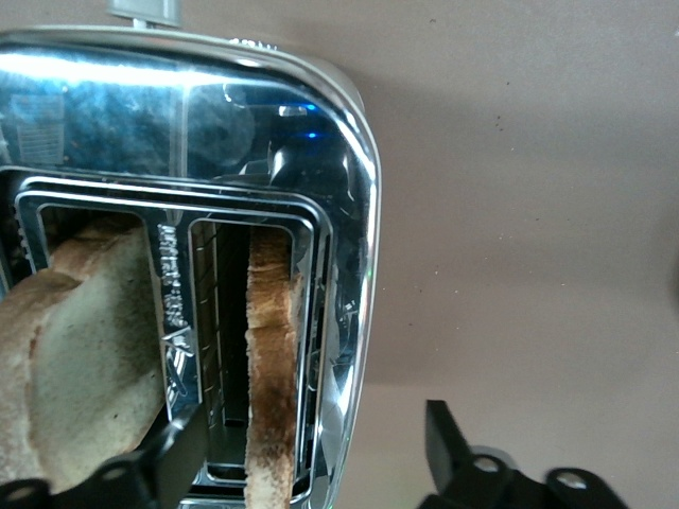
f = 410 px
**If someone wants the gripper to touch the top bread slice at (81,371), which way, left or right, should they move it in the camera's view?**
left

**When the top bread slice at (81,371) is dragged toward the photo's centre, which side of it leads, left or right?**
right

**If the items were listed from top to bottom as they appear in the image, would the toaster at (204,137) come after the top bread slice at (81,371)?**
no

